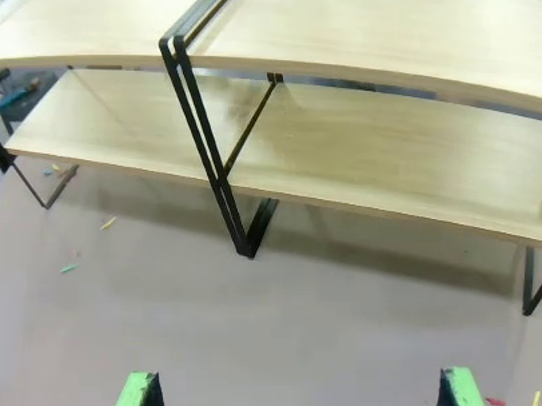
### Estimate depth: the spot at <291, 184>. Tell me briefly.
I'd estimate 21.7 inches.

### Looking from the camera, how much further away is the spot at <44, 282> than the spot at <495, 138>? Tell me briefly.
Approximately 6.9 inches.

### distance from camera to the spot at <146, 95>? Tell me briefly.
Approximately 28.1 inches.

### Distance of the spot at <441, 123> from camera < 9.7 inches?
No.

### Give me the range from the camera to the spot at <290, 247>. Tell me briefly.
Somewhere near 27.2 inches.

### please estimate depth for the spot at <361, 12>
Tell me briefly.
Estimated at 17.0 inches.

